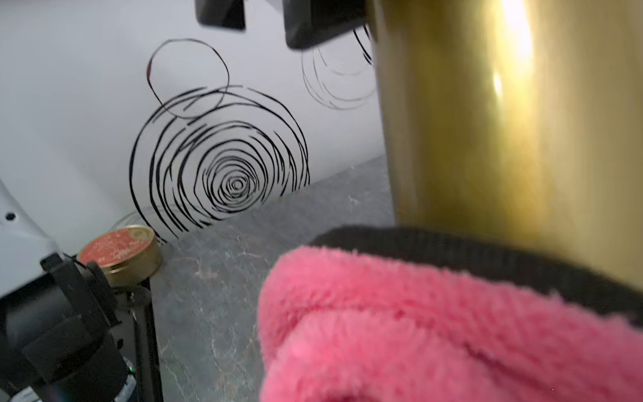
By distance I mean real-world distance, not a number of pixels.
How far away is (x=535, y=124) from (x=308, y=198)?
569mm

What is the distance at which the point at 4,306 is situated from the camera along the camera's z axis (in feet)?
0.891

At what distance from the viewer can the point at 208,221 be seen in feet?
2.232

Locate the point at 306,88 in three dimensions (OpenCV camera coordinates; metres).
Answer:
(-0.027, -0.199, 0.686)

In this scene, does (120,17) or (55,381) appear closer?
(55,381)

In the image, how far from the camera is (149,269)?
52.0cm

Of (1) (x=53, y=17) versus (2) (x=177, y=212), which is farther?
(2) (x=177, y=212)

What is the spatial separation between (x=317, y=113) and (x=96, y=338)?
514mm

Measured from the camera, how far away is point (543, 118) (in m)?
0.065

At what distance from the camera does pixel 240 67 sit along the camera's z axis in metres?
0.620

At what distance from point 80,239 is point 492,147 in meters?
0.677

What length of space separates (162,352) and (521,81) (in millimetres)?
436

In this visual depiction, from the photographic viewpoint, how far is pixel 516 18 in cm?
6.5

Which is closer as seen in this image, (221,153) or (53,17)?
(53,17)

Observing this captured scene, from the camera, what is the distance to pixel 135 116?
1.888 ft

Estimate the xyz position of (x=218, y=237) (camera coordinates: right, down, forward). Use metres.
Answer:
(-0.160, 0.052, 0.579)

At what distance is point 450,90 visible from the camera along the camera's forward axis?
2.80 inches

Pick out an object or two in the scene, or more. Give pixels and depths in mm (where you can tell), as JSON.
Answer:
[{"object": "pink fluffy cloth", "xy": [447, 376]}, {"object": "gold thermos", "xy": [533, 91], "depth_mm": 65}]
